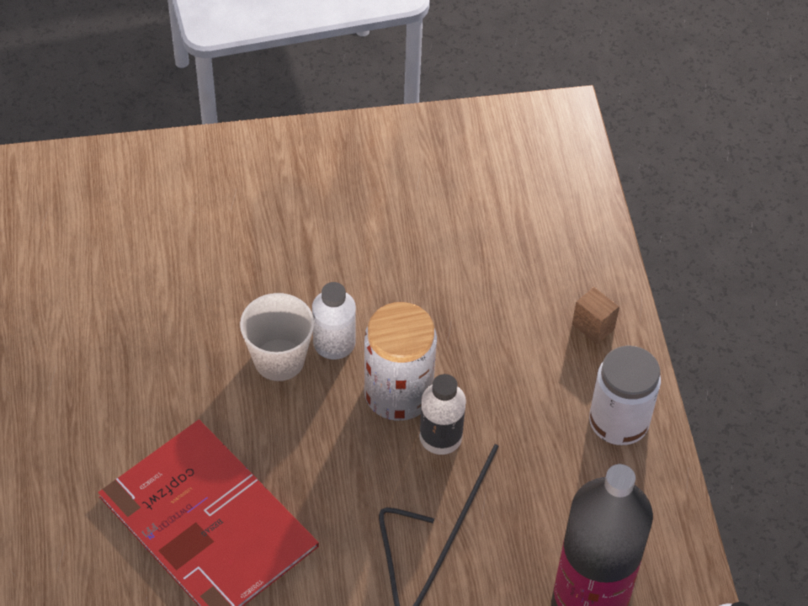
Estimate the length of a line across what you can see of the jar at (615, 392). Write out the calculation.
Physical size ≈ 7.3 cm
Opposite edges: (595, 387), (654, 402)
Size in pixels = sqrt((654 - 595)^2 + (402 - 387)^2) = 61 px
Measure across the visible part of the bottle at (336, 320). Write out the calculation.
Physical size ≈ 5.2 cm
Opposite edges: (314, 320), (355, 320)
Size in pixels = 355 - 314 = 41 px
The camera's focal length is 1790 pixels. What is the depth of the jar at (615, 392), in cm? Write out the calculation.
Distance from the camera = focal length * physical size / size in pixels = 1790 * 7.3 / 61 = 214.2 cm
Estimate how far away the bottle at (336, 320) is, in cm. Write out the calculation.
Distance from the camera = focal length * physical size / size in pixels = 1790 * 5.2 / 41 = 227.0 cm
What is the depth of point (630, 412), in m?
2.153
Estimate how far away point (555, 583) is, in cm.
205.5
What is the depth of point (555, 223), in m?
2.418
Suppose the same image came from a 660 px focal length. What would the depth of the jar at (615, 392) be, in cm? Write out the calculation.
Distance from the camera = focal length * physical size / size in pixels = 660 * 7.3 / 61 = 79.0 cm
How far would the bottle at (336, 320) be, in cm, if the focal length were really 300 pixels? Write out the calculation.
Distance from the camera = focal length * physical size / size in pixels = 300 * 5.2 / 41 = 38.0 cm
